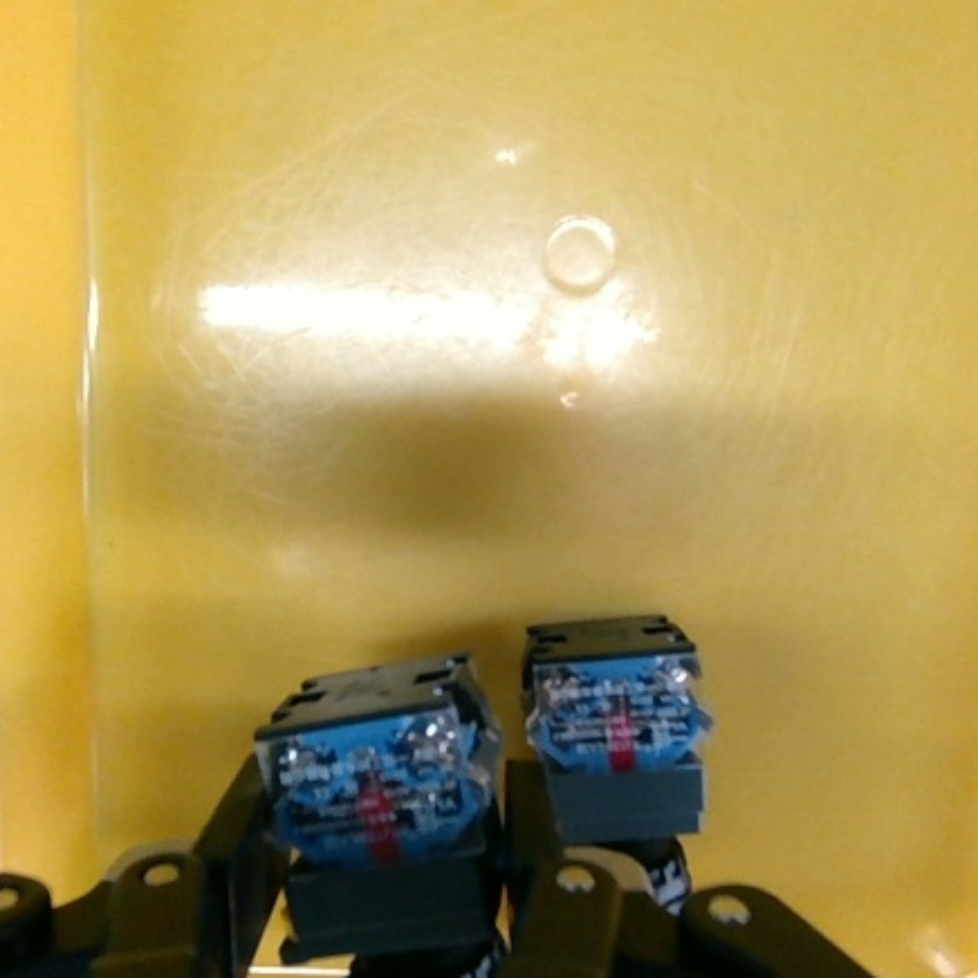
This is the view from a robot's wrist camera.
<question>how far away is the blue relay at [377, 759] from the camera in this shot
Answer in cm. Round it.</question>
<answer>Around 14 cm</answer>
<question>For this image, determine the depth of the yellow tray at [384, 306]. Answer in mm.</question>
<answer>Around 189 mm</answer>
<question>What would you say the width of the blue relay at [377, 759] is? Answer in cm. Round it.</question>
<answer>Around 4 cm</answer>
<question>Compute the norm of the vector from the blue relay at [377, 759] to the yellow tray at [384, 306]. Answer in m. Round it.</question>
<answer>Around 0.10 m</answer>
